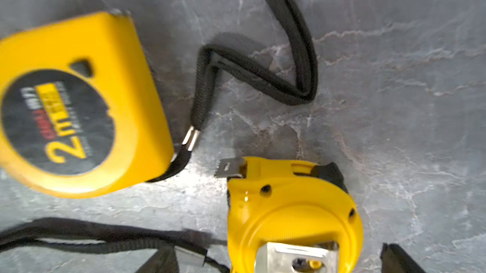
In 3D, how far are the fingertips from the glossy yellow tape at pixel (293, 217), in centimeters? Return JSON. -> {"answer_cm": 1.8}
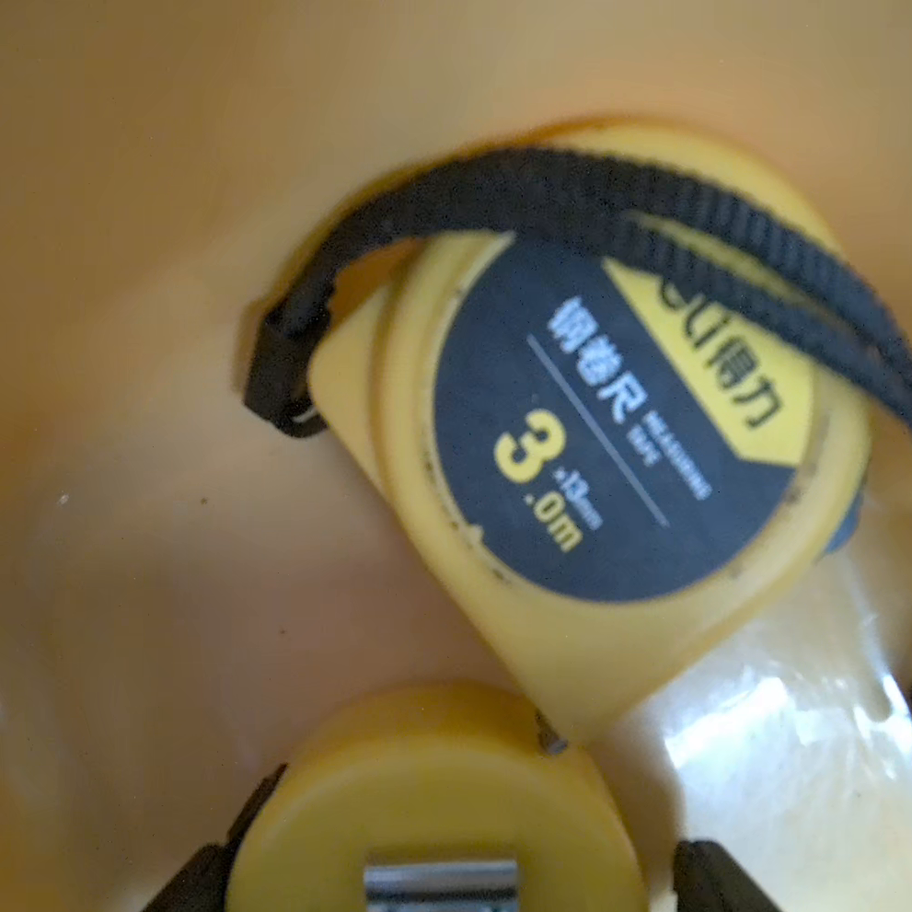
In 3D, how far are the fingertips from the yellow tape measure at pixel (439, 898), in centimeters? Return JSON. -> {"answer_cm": 1.7}
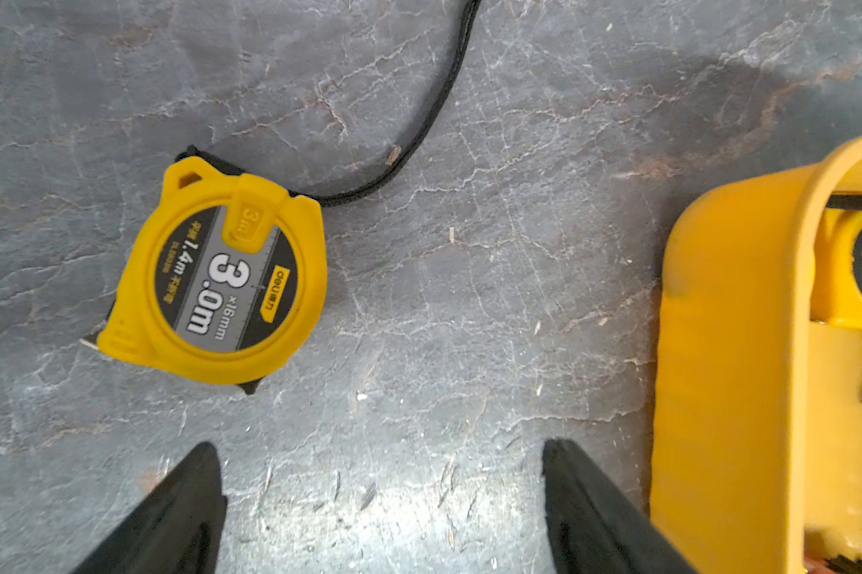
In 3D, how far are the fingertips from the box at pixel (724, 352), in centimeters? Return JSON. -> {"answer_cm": 14.1}
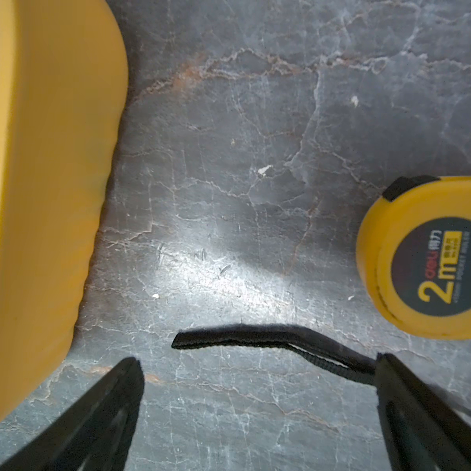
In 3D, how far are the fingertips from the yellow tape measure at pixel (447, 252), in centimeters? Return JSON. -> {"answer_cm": 8.0}
